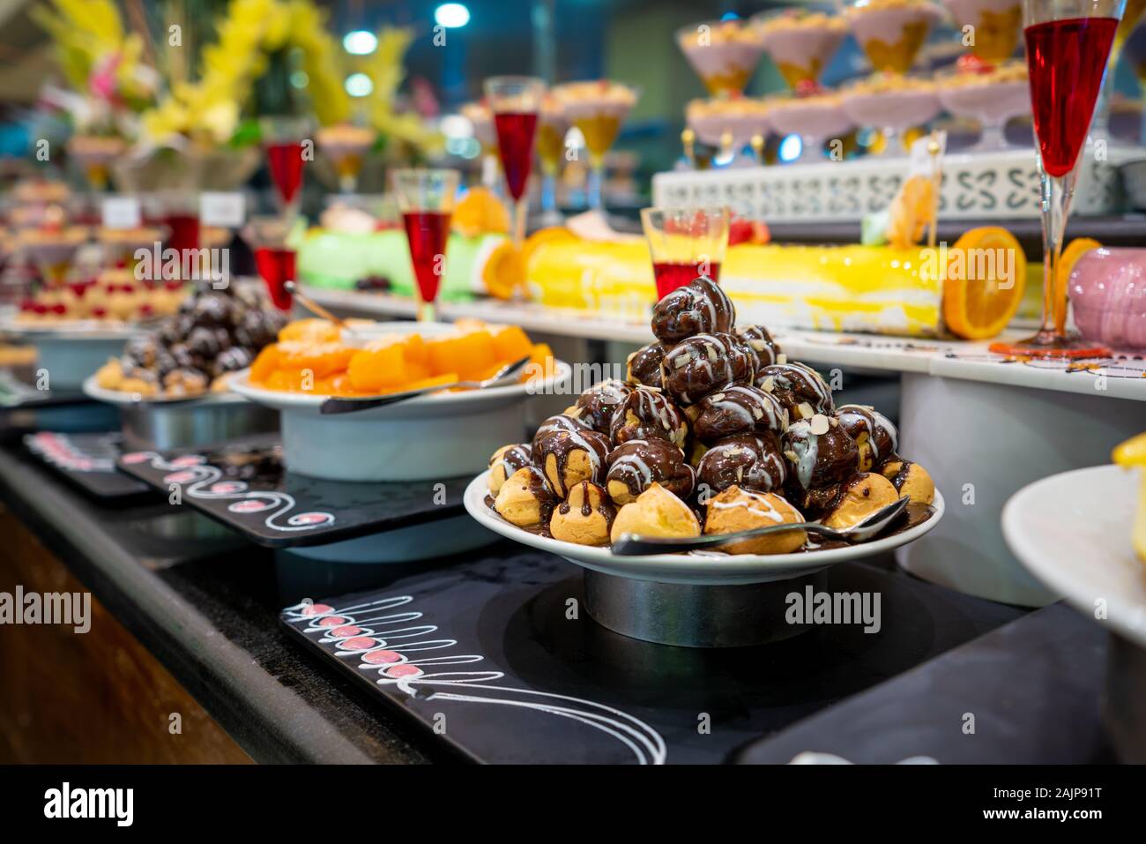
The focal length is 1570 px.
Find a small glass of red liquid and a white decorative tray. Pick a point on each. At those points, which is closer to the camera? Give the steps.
Small glass of red liquid: pixel (515, 136), depth: about 150.9 cm
White decorative tray: pixel (882, 182), depth: about 133.6 cm
Depths: 133.6 < 150.9
Closer to the camera: white decorative tray
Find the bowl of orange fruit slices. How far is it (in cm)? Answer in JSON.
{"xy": [396, 369], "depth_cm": 114.5}
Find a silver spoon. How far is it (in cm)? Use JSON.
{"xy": [723, 539], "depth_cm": 85.4}
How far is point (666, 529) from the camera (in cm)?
86.3
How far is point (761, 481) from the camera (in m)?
0.89
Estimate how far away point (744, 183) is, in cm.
149.9
